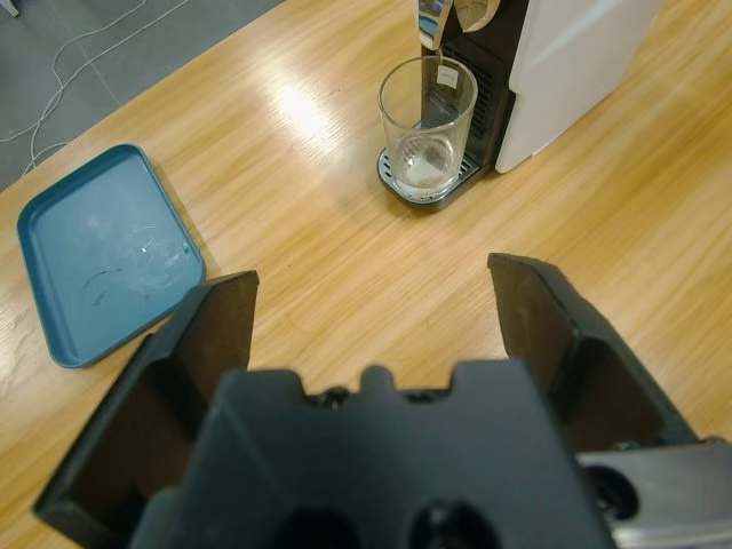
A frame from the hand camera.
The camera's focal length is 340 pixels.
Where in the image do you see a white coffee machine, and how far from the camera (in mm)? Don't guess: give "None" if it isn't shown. (572, 57), 252 mm
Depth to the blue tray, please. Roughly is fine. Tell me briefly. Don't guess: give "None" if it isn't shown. It's 362 mm away.
